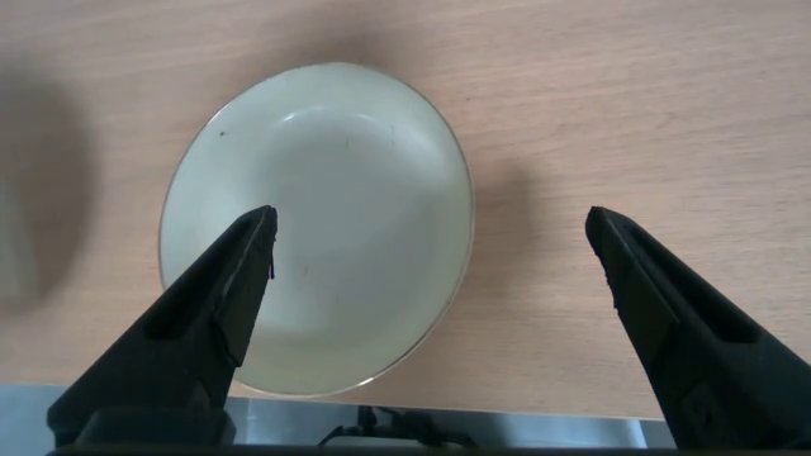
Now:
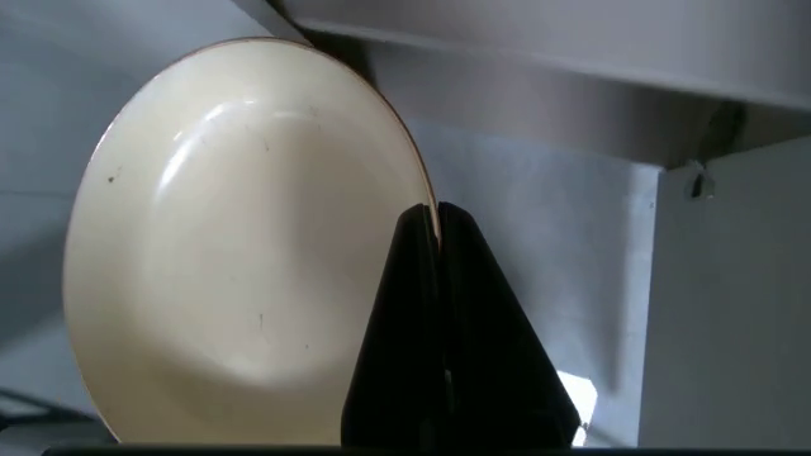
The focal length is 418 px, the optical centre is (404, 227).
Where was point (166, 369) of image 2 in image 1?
out of view
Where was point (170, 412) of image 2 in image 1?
out of view
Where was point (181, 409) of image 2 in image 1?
out of view
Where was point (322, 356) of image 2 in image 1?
out of view
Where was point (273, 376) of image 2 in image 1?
out of view
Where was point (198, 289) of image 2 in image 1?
out of view
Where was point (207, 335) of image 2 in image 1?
out of view
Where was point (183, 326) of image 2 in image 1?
out of view
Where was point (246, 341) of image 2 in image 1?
out of view
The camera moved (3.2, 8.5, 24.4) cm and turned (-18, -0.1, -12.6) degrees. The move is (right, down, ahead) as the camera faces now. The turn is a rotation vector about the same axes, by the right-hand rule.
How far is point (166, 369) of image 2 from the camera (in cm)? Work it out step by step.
Same point in image 1: out of view, so can't triangulate
Depth by eye ≈ 16.6 cm
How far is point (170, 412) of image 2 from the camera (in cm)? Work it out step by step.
Same point in image 1: out of view, so can't triangulate
Depth by eye ≈ 16.0 cm
